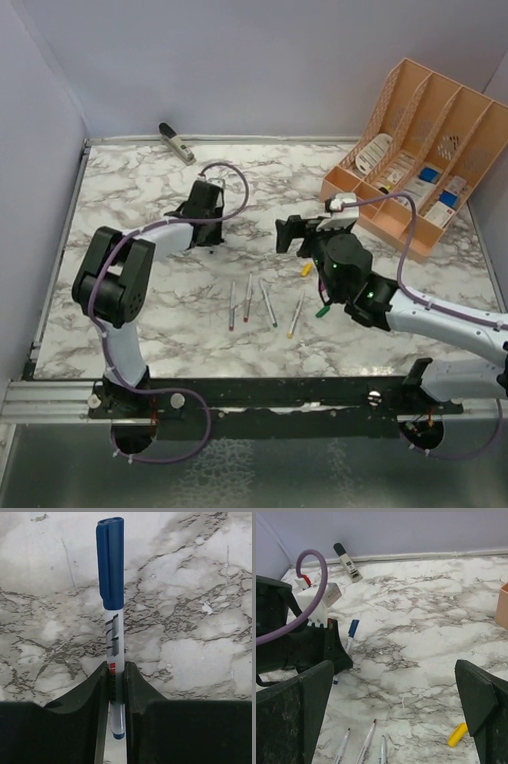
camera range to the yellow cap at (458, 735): 30.9 cm
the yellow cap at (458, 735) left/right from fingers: right: 8.9 cm
